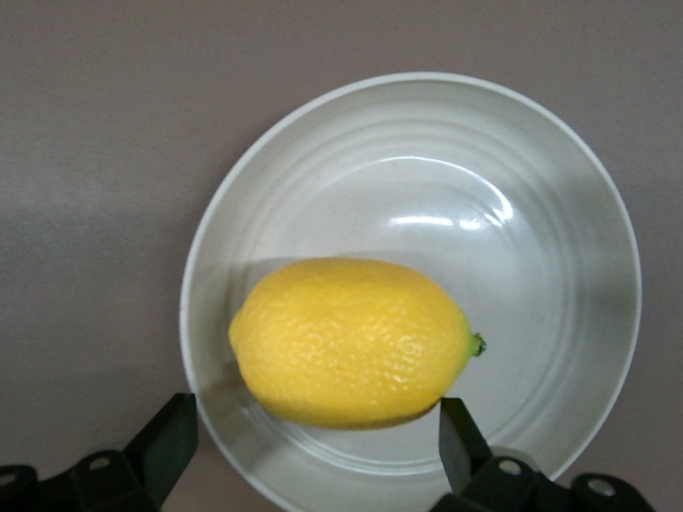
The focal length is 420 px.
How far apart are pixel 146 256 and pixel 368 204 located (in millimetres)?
98

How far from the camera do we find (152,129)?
171 millimetres

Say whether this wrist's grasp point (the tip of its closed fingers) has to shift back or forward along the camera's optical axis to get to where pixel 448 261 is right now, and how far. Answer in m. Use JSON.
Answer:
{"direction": "forward", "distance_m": 0.024}

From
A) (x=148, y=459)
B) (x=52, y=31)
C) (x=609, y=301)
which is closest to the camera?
(x=148, y=459)

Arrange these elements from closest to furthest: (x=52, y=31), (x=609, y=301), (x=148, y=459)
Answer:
1. (x=148, y=459)
2. (x=52, y=31)
3. (x=609, y=301)

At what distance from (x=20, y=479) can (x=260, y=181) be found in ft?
0.388

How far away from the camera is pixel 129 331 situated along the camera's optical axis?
7.05 inches

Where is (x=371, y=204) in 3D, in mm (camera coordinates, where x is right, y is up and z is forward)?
(12, 25, 180)

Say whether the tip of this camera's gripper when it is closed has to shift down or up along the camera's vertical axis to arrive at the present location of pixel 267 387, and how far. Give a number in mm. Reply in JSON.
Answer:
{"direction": "up", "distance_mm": 20}

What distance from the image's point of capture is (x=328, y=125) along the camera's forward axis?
0.163 m

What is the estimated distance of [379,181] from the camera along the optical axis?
17.9 cm

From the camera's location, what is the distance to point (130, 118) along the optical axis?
16.9 centimetres

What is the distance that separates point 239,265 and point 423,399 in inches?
3.48

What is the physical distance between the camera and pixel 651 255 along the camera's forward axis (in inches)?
8.35

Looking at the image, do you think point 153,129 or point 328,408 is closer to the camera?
point 328,408

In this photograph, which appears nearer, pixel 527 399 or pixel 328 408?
pixel 328 408

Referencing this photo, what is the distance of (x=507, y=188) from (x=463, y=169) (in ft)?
0.073

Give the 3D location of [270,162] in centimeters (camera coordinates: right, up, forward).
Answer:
(-2.9, 3.8, 16.0)

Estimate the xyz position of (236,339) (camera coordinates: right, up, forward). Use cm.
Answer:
(-3.8, -2.8, 14.5)

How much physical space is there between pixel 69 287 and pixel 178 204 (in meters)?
0.058

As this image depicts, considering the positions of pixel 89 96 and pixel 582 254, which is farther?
pixel 582 254

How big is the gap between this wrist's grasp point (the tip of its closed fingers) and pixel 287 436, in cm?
2.6

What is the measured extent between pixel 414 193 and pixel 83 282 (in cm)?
14.7

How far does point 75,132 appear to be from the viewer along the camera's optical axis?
16.7 centimetres

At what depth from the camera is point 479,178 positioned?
7.26 inches

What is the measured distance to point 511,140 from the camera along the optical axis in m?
0.177

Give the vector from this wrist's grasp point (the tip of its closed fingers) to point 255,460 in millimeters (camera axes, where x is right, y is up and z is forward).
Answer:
(-27, -21, 6)
